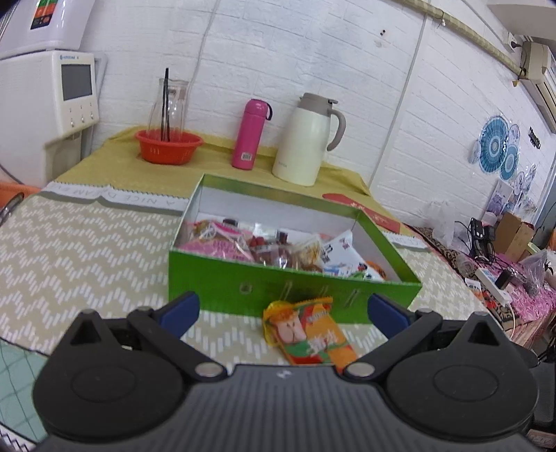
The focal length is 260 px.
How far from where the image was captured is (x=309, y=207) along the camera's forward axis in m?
0.43

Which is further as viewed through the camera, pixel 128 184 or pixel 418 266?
pixel 418 266

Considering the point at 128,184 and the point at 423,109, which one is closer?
the point at 128,184

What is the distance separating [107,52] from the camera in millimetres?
480

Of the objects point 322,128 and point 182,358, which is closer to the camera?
point 182,358

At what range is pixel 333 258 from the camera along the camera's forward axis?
0.31 metres

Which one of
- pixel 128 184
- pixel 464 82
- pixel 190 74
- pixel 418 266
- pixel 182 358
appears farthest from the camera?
pixel 464 82

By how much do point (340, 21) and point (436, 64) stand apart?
41.7 centimetres

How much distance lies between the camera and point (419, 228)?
39.07 inches

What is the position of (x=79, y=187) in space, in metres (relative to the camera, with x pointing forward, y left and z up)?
(0.359, 0.382, 0.082)

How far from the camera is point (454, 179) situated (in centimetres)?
99.9

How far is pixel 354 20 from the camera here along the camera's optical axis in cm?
59.8

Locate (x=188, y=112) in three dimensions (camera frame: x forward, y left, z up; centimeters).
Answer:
(65.8, 28.6, 34.7)

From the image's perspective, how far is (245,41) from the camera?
587 millimetres

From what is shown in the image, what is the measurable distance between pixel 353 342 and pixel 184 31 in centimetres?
81.9

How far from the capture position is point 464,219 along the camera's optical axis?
41.17 inches

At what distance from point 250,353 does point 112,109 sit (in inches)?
30.46

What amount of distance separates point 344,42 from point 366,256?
2.206ft

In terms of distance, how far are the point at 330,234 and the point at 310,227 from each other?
0.04 meters

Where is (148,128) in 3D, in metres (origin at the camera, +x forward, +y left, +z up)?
(0.539, 0.340, 0.256)

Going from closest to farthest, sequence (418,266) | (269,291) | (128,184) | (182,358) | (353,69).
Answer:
(182,358) < (269,291) < (128,184) < (418,266) < (353,69)

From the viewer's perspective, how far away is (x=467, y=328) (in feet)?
0.23

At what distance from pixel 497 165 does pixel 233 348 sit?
4.951ft
